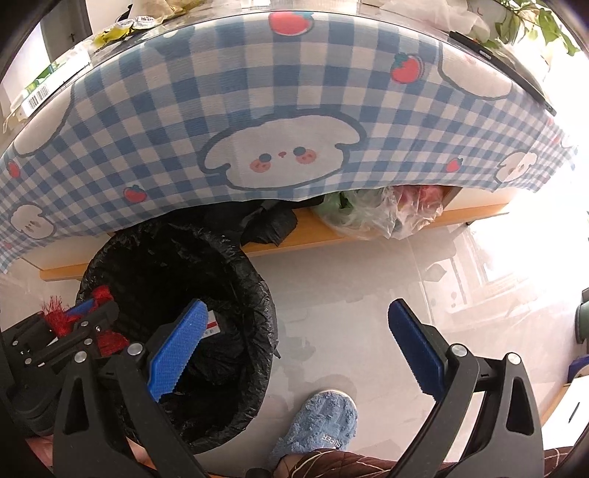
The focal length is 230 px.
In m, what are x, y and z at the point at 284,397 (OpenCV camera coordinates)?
(-0.031, 0.319, 0.375)

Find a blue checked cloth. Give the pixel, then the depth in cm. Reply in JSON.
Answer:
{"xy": [279, 121], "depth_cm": 13.7}

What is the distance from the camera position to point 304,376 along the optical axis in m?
0.40

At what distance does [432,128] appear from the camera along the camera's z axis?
153 millimetres

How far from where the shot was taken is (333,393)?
36.0 cm

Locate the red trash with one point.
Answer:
(55, 316)

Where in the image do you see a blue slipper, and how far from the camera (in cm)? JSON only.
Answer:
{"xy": [316, 422], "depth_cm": 31.2}

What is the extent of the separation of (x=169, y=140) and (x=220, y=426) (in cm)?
25.8

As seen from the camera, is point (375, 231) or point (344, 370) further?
point (344, 370)

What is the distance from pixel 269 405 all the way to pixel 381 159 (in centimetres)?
46.5

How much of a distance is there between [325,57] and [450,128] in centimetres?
13.2

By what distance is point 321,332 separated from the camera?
17.37 inches

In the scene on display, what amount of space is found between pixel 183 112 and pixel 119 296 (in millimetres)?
300

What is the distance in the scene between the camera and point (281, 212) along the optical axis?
33.4 centimetres

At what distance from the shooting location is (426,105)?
0.13 meters

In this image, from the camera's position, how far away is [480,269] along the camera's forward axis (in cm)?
51.6

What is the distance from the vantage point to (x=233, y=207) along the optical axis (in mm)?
300

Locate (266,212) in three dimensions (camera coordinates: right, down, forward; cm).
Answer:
(-4.8, -3.9, 32.1)

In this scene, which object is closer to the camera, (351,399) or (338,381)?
(351,399)

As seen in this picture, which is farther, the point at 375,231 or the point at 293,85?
the point at 375,231
